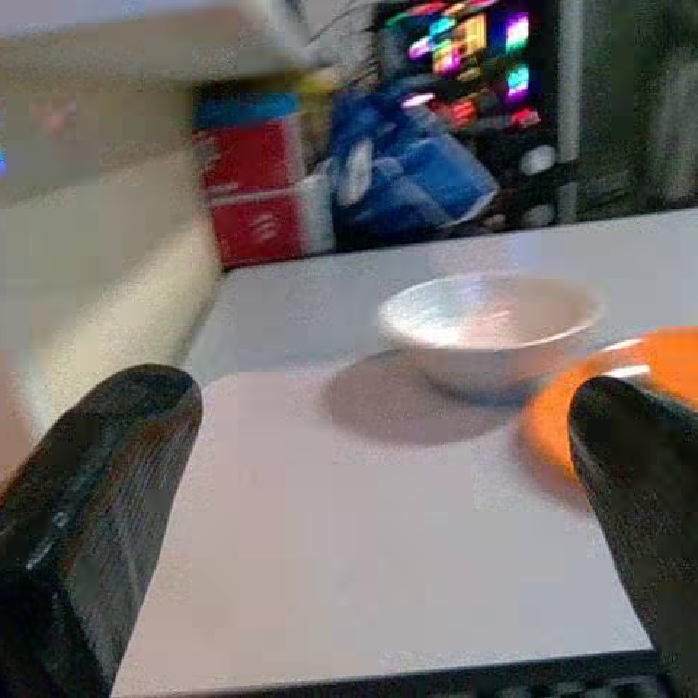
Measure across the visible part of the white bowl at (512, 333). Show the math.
Actual span: about 14.1 cm
Edges: (380, 333), (588, 333)
Apparent span = 588 - 380 = 208 px
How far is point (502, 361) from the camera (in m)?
0.383
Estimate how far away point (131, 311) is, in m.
0.574
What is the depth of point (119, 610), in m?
0.073
